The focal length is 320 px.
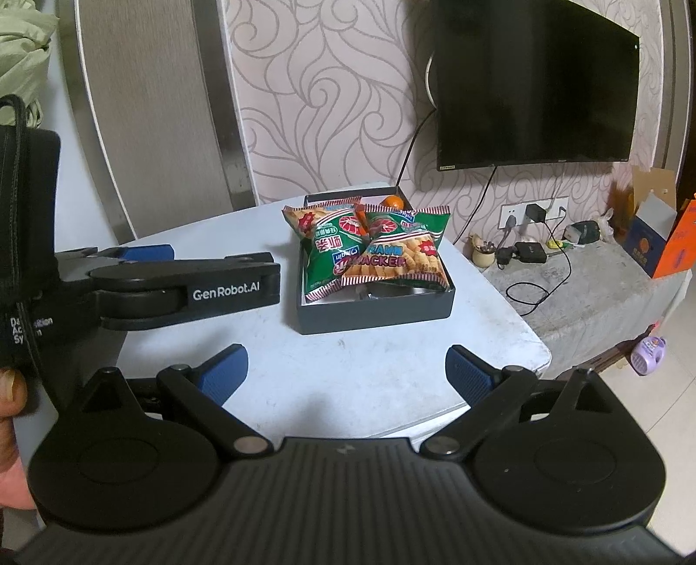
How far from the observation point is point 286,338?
34.8 centimetres

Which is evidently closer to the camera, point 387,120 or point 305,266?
point 305,266

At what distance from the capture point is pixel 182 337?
0.36 metres

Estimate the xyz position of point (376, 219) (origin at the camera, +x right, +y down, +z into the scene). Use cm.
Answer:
(3.5, -6.2, 37.7)

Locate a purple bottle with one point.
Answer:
[648, 354]

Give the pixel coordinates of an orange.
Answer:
(393,202)

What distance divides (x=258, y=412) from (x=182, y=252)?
37.1 centimetres

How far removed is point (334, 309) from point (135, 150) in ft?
2.00

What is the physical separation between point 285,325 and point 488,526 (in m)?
0.34

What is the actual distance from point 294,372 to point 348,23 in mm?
722

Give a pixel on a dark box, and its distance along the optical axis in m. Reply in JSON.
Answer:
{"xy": [374, 314], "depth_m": 0.341}

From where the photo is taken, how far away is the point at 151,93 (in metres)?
0.52

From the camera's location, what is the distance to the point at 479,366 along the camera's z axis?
0.334 feet

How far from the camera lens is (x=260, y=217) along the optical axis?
609 mm

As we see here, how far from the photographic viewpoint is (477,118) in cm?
69.3

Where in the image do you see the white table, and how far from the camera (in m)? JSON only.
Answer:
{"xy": [348, 382], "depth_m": 0.298}

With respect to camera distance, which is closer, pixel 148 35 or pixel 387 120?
pixel 148 35

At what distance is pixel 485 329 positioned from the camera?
33.0 cm

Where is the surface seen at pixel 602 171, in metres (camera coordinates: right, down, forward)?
(1.045, -0.410, 0.973)

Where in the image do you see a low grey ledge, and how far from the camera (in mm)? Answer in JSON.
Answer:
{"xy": [609, 282], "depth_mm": 854}

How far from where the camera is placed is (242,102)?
25.12 inches

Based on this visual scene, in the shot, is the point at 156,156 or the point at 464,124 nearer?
the point at 156,156
